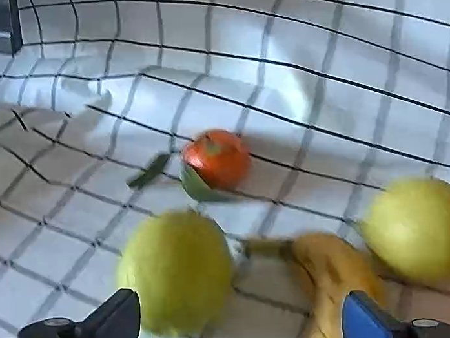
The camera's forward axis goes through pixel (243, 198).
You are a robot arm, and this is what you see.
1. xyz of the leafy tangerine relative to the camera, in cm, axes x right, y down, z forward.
(-1.5, -1.8, 31.2)
